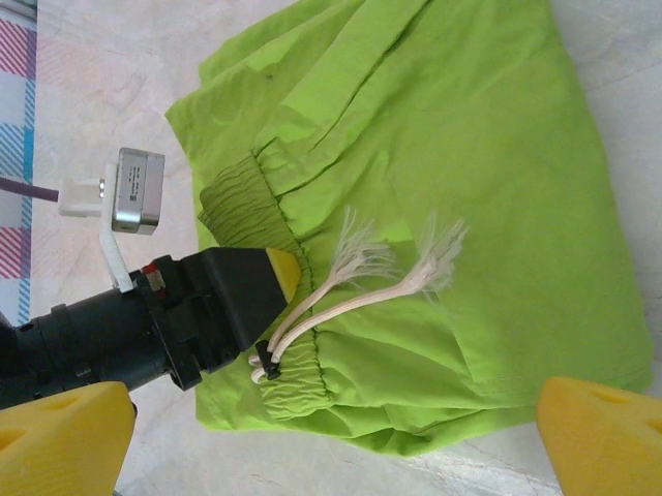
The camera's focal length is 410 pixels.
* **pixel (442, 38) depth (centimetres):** 21.5
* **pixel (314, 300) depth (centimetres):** 23.9
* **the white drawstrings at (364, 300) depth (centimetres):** 21.2
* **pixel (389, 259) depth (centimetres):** 22.4
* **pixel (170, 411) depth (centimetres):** 39.9
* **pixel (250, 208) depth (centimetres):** 27.3
